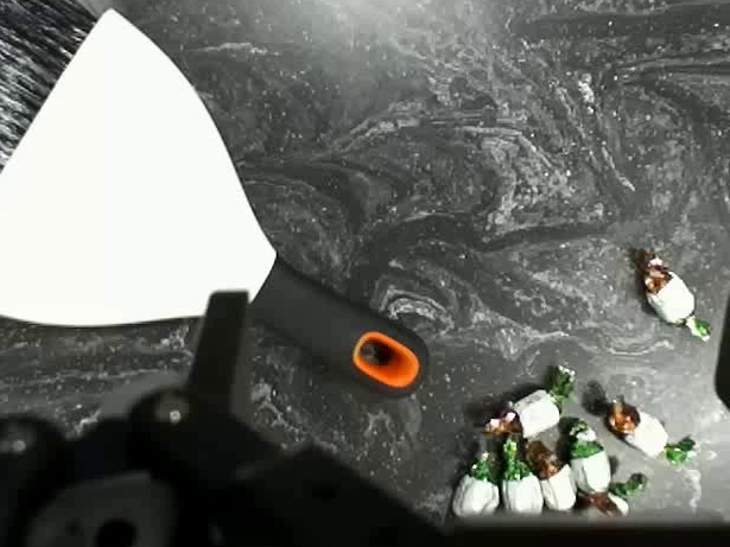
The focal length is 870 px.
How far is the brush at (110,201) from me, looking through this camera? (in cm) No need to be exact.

39

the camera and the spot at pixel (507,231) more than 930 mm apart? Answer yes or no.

No.

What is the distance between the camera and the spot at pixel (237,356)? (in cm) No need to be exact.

13

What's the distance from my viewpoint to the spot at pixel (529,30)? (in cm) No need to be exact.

46

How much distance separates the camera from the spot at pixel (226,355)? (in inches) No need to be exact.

5

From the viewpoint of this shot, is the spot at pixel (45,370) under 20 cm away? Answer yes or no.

No.

